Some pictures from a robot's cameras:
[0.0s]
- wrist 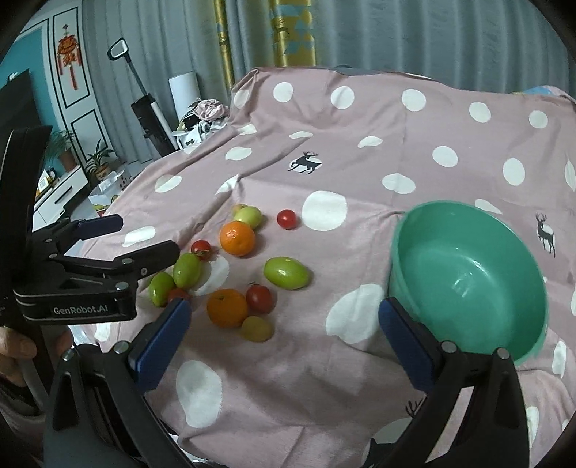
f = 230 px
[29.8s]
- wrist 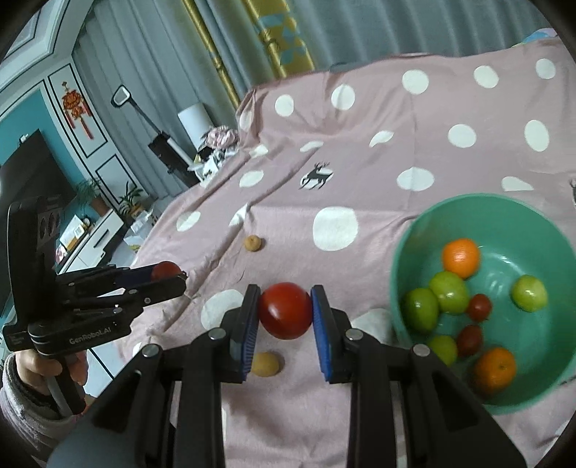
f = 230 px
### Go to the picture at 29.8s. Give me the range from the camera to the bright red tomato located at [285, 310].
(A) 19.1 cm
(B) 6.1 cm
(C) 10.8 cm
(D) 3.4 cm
(C)

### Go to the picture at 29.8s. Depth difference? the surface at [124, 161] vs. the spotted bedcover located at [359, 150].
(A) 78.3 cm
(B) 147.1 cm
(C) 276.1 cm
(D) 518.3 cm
(B)

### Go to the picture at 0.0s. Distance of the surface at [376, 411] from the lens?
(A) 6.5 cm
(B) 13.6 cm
(B)

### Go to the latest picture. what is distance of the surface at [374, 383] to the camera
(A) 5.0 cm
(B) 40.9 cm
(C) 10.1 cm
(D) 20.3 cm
(A)

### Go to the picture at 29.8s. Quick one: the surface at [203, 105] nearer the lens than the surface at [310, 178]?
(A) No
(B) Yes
(A)

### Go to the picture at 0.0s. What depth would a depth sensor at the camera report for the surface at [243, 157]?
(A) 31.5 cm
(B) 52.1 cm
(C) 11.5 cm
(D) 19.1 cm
(B)

